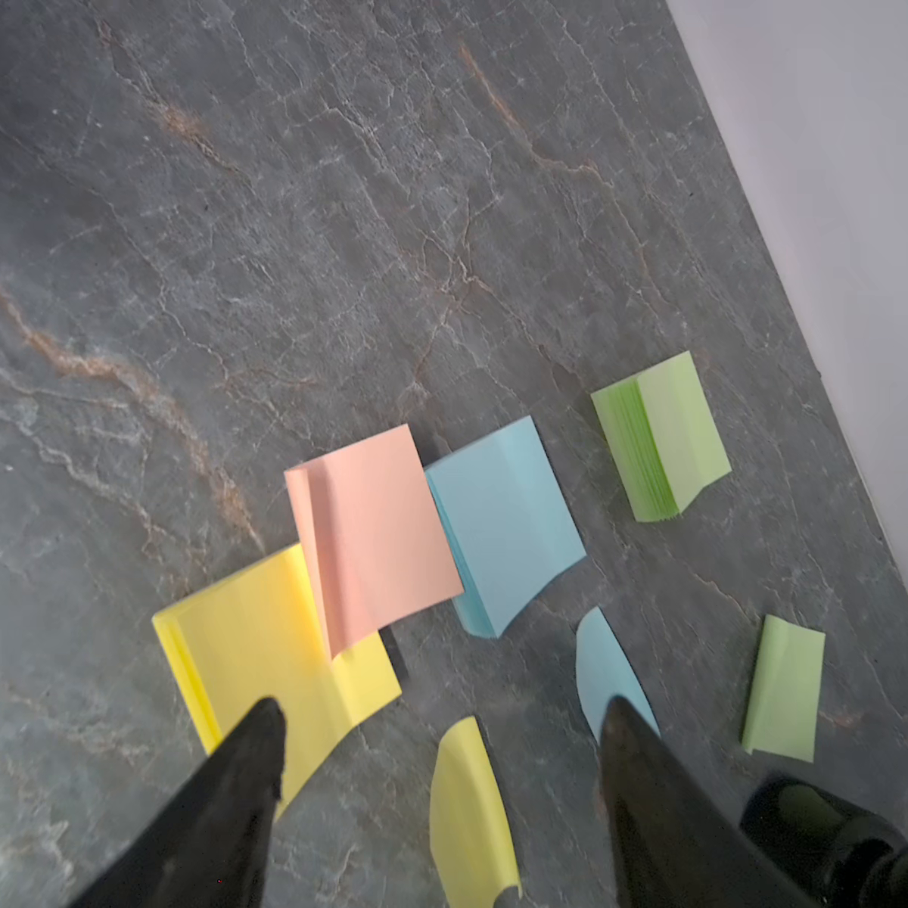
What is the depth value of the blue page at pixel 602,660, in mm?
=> 277 mm.
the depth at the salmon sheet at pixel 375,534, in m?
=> 0.23 m.
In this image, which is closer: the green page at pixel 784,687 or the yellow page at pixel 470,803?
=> The yellow page.
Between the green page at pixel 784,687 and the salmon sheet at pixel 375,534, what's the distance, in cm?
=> 28 cm.
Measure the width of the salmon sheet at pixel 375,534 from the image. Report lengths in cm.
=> 6 cm.
